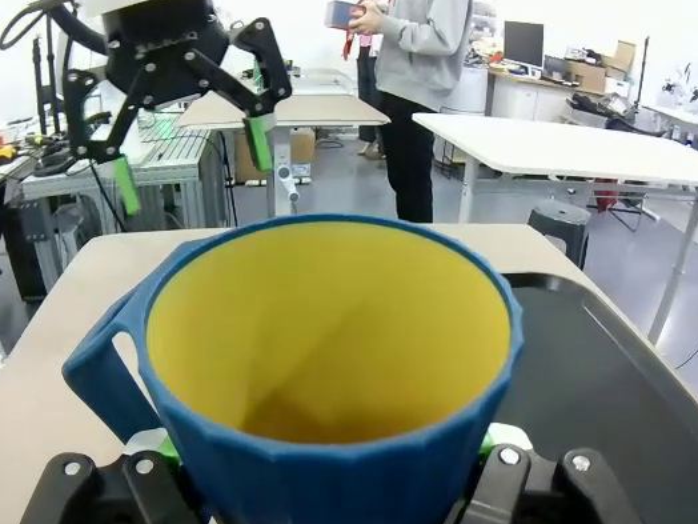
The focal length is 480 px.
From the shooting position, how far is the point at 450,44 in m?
1.37

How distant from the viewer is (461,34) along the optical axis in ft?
4.55

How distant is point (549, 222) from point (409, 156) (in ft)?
2.74

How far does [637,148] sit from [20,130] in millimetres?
2266

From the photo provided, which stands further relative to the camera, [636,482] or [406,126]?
[406,126]

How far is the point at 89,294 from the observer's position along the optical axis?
1.463 ft

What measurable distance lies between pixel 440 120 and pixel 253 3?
2637mm

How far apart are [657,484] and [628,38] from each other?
4.88 meters

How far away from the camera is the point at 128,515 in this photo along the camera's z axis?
8.6 centimetres

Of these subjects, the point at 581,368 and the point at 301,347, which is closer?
the point at 301,347

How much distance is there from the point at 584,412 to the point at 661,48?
5218 mm

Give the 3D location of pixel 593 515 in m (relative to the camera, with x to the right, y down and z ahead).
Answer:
(0.047, 0.048, 0.074)

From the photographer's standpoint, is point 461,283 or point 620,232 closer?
point 461,283

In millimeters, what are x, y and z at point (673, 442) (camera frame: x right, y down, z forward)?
(245, 132, 284)

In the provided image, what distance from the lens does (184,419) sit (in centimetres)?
6.9

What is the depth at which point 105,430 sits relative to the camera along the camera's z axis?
29.1cm

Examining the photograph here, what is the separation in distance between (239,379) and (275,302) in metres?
0.02

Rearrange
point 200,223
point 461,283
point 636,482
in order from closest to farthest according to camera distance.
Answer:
point 461,283, point 636,482, point 200,223

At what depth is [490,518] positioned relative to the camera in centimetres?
7.5

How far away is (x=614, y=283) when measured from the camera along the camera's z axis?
2.22 meters

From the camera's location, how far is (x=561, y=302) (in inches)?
18.01

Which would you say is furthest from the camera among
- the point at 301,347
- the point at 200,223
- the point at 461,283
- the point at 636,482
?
the point at 200,223

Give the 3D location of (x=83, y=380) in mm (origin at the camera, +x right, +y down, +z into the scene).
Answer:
(-79, 34, 124)
